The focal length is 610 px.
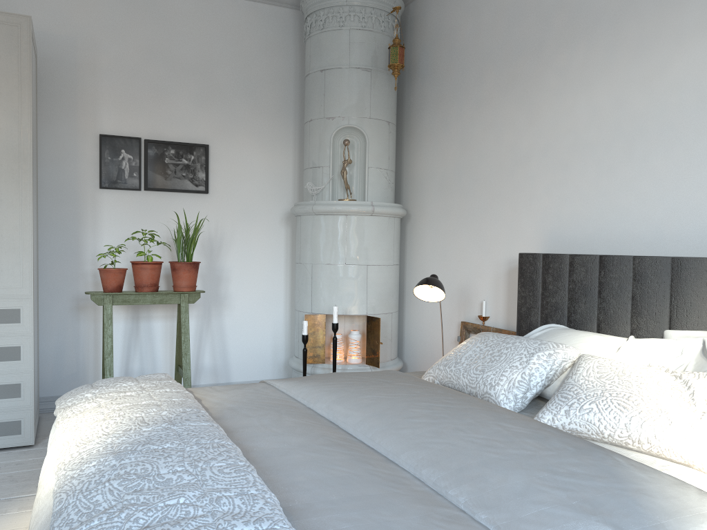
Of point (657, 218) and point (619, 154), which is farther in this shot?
point (619, 154)

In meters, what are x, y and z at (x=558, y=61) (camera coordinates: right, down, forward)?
(0.99, -1.04, 2.95)

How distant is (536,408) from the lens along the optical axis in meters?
2.06

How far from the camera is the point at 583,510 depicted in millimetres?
1179

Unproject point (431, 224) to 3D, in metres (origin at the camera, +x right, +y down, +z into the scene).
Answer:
(0.51, -0.34, 3.99)

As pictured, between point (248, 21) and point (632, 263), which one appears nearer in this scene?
point (632, 263)

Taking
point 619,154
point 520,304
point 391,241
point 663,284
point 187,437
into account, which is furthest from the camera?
point 391,241

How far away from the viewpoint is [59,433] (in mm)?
1629

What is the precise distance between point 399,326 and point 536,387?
2.39 meters

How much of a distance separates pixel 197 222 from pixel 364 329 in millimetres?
1286

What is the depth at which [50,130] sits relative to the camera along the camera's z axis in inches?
148

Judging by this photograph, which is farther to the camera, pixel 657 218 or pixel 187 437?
pixel 657 218

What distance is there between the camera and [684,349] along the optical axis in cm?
203

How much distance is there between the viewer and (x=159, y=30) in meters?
4.00

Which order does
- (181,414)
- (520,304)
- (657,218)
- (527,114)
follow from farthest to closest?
(527,114)
(520,304)
(657,218)
(181,414)

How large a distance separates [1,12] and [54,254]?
143 cm

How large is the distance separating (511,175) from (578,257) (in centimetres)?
80

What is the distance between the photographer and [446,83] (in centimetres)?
383

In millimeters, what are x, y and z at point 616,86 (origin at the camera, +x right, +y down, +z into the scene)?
(1136, -820, 2646)

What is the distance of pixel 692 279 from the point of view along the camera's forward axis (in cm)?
215

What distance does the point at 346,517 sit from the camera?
1158 mm

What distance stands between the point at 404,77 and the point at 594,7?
1719 mm

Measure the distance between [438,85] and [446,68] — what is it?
0.12m
